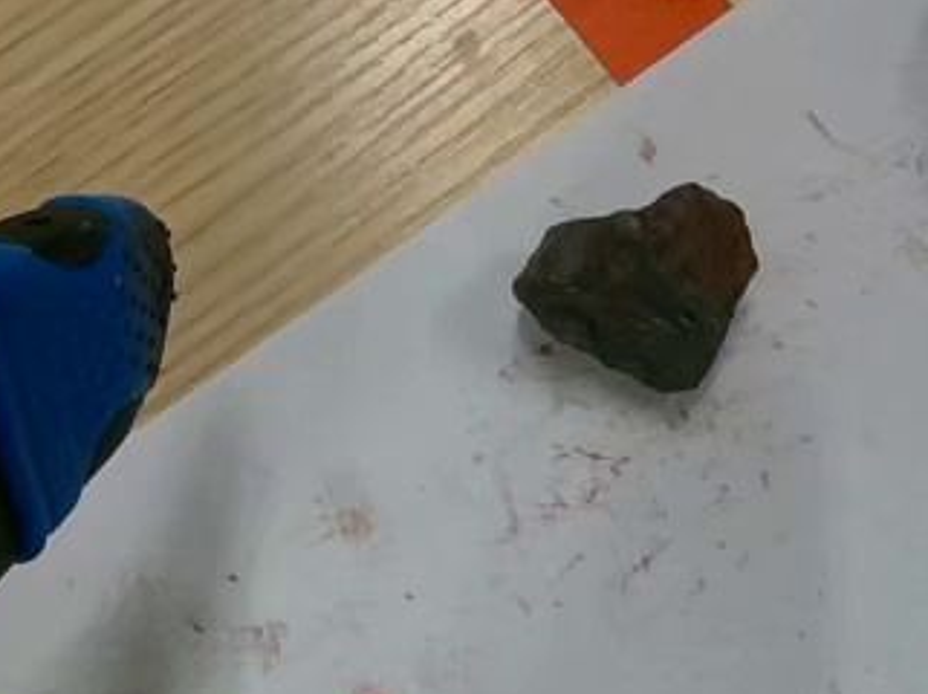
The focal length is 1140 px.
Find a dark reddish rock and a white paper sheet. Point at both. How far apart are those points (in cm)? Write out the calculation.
Dark reddish rock: pixel (640, 281), depth ~ 13.2 cm
White paper sheet: pixel (894, 631), depth ~ 13.9 cm
Gap in the image plane ~ 5.4 cm
Depth gap = 13.9 - 13.2 = 0.7 cm
Distance = sqrt(gap in the image plane**2 + depth gap**2) = sqrt(5.4**2 + 0.7**2) = 5.4 cm
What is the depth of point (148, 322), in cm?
10.5
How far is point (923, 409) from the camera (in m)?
0.14
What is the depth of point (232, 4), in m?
0.16
